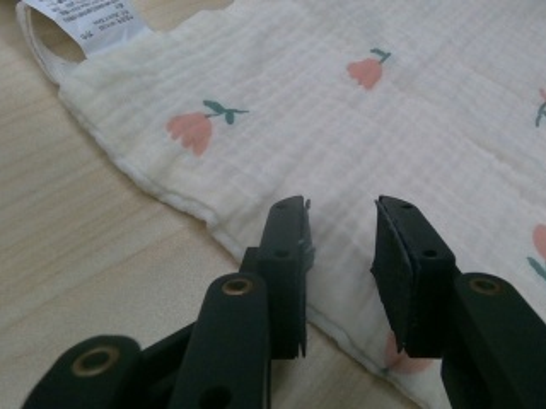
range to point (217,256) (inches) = 4.3
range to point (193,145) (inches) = 5.0
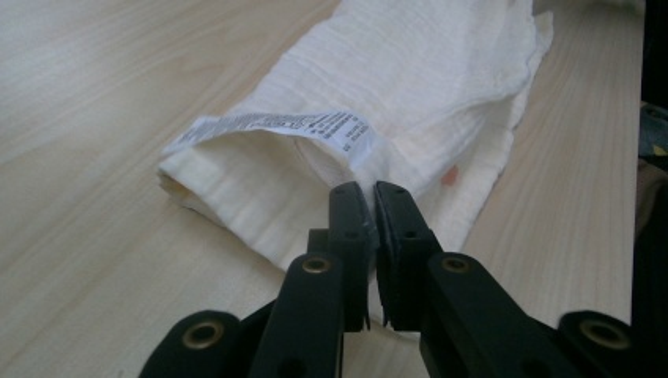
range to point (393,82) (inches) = 7.6
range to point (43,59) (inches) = 7.1
